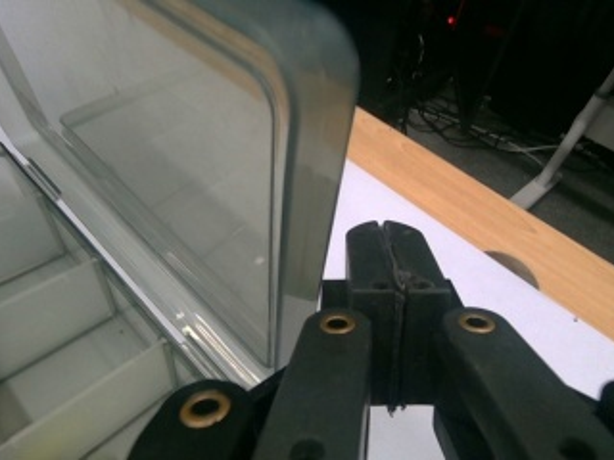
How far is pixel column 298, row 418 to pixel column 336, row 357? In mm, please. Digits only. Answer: 13
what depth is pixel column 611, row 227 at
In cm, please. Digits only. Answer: 137.6
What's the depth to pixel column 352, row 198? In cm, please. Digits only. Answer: 28.6
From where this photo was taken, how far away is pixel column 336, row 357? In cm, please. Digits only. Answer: 6.2
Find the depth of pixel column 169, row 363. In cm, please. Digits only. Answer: 16.4
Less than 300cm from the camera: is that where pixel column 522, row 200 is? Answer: Yes
